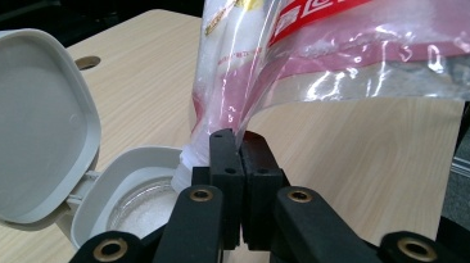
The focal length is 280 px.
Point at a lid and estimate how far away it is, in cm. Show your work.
Position in the image: (23, 130)
Edge pixels: (22, 30), (22, 223)
Span in the image = 223 − 30 = 193 px
Actual span ≈ 8.2 cm
Depth = focal length × actual span / span in the image = 280 × 8.2 / 193 = 11.9 cm
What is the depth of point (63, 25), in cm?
113.9
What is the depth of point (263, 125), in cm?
33.1
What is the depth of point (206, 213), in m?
0.068
